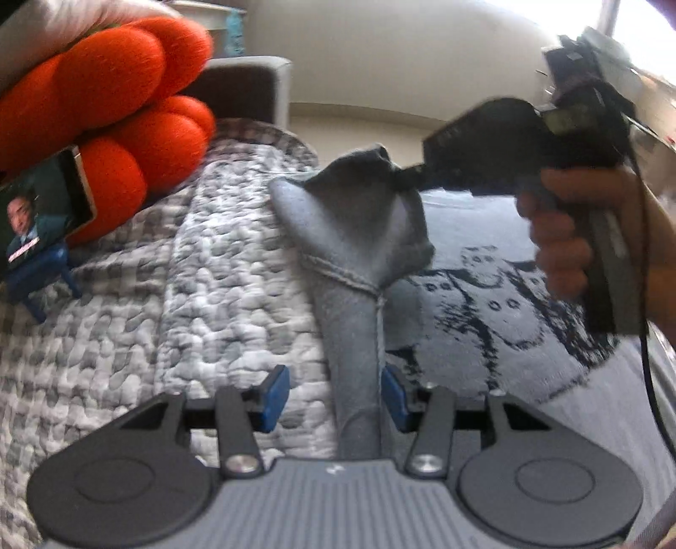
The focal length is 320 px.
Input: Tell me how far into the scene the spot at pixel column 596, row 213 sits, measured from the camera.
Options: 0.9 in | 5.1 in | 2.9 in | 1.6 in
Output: 5.1 in
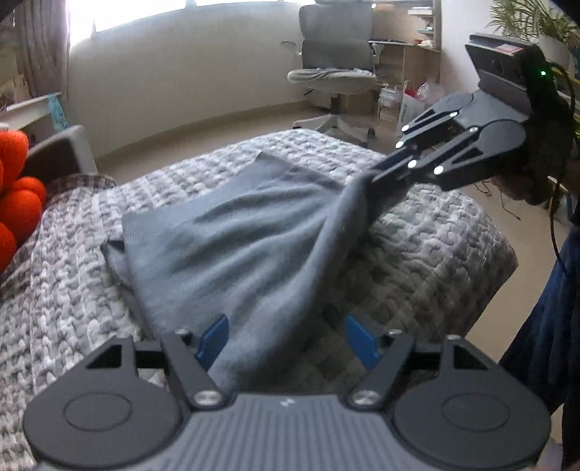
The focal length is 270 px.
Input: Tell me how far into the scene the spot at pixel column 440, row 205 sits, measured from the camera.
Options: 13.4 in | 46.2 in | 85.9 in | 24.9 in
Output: 13.4 in
